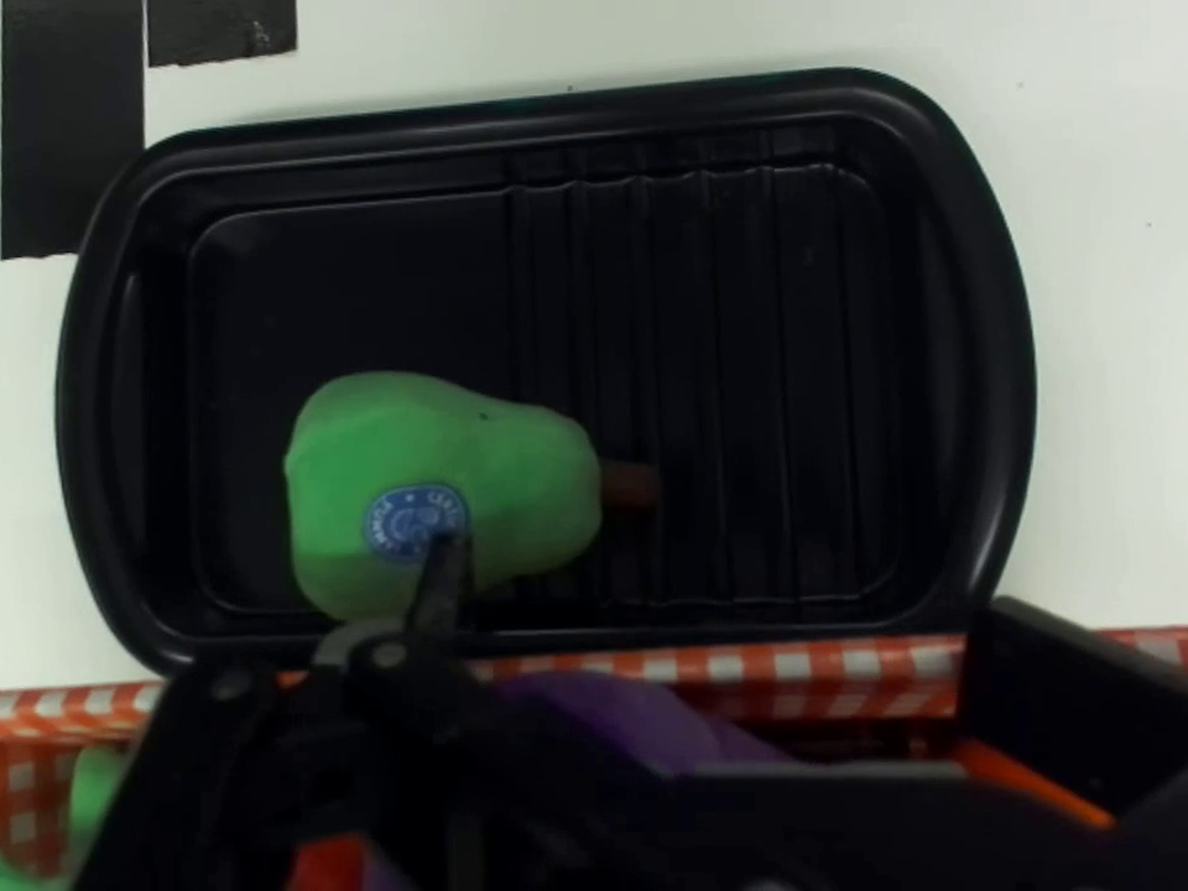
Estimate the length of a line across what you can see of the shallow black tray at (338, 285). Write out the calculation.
Physical span ≈ 25.7 cm
Edge pixels: (55, 394), (1032, 343)
Span in the image = √((1032 − 55)² + (394 − 343)²) = 978 px
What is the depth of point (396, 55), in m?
0.28
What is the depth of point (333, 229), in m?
0.28
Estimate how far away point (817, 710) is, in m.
0.18
